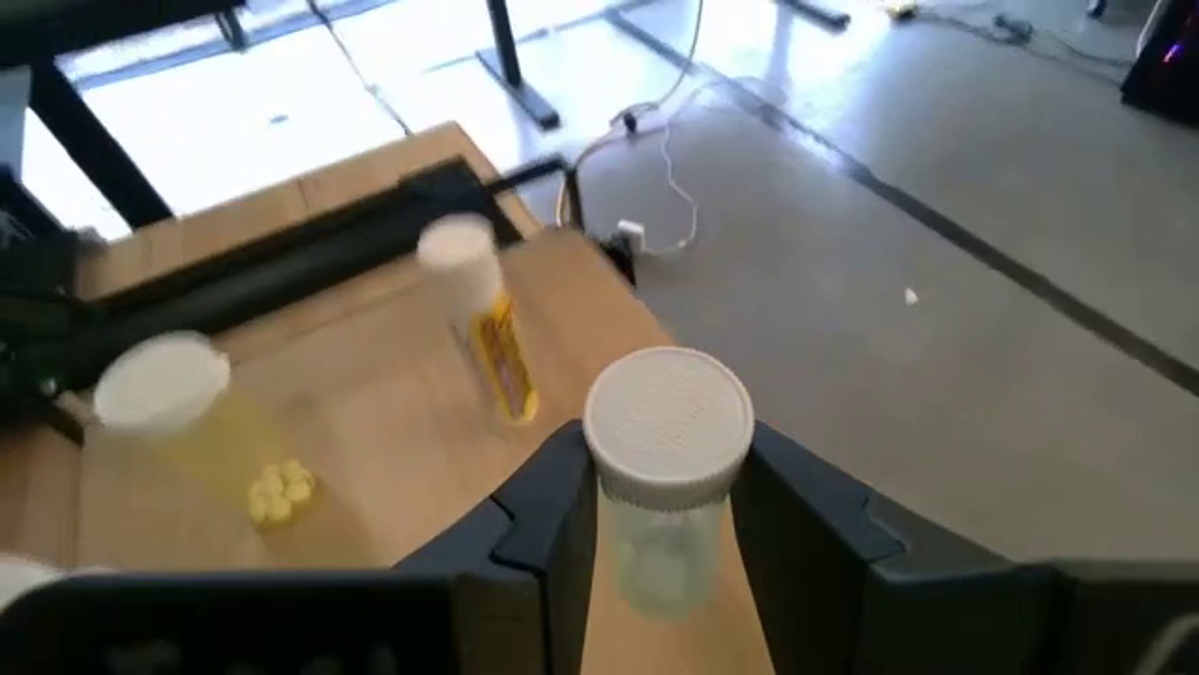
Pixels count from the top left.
Any idea how wide the white cap at (667, 411) is?
(A) 6.8 cm
(B) 2.5 cm
(C) 4.1 cm
(B)
The white cap at (667, 411) is how far from the camera?
(A) 4.6 cm
(B) 9.1 cm
(C) 17.8 cm
(B)
